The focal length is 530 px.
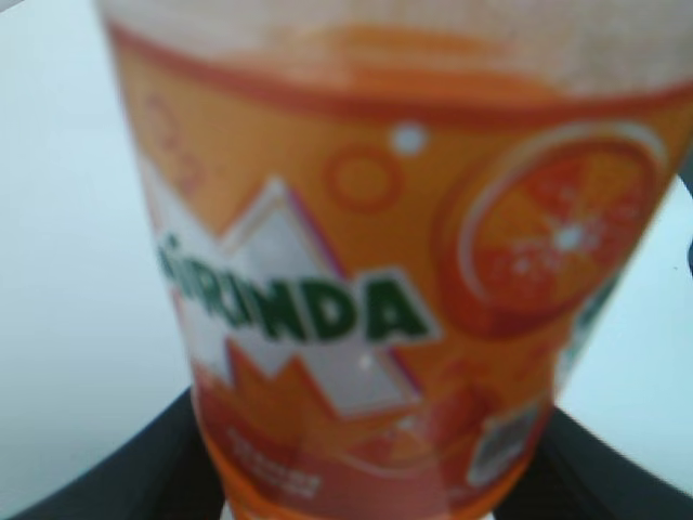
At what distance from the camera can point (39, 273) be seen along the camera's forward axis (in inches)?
9.89

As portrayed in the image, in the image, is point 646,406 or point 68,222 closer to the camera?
point 646,406

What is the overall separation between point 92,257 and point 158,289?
41 mm

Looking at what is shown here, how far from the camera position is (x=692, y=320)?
0.800 ft

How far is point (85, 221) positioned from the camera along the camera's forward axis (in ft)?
0.915

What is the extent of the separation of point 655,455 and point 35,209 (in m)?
0.307

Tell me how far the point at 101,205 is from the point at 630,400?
27.0 cm

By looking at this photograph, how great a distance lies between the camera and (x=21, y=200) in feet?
0.947

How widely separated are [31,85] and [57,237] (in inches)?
6.41

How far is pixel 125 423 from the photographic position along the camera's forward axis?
0.199 metres

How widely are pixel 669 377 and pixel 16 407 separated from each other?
0.258m

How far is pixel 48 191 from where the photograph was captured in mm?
296

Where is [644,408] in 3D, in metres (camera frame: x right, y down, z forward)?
(0.117, 0.065, 0.211)

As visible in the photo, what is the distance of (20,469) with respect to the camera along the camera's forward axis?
0.184m

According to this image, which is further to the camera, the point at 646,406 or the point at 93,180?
the point at 93,180

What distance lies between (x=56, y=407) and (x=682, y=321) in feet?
0.871

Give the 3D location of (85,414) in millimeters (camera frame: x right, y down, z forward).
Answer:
(-97, 64, 200)

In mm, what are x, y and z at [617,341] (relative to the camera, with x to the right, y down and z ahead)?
(118, 43, 234)

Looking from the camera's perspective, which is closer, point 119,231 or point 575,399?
point 575,399

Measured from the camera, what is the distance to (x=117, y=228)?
0.276 m

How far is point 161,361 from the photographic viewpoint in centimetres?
21.9
